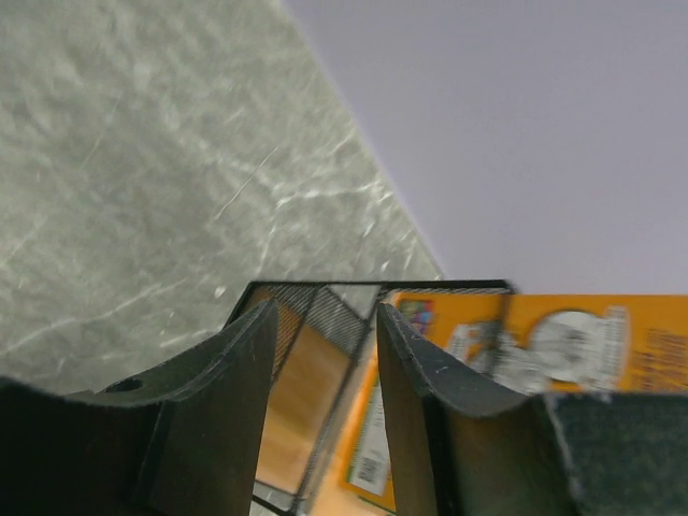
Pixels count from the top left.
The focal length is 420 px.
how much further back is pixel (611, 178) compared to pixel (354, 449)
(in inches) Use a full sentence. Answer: Pixel (611, 178) is more remote from the camera than pixel (354, 449) by 7.0 in.
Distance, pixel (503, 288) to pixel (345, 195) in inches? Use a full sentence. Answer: Pixel (503, 288) and pixel (345, 195) are 11.6 in apart.
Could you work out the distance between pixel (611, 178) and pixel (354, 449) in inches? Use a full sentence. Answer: The actual distance between pixel (611, 178) and pixel (354, 449) is close to 14.9 in.
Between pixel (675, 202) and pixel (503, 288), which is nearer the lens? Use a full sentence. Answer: Of pixel (503, 288) and pixel (675, 202), the one in front from the camera's view is pixel (503, 288).
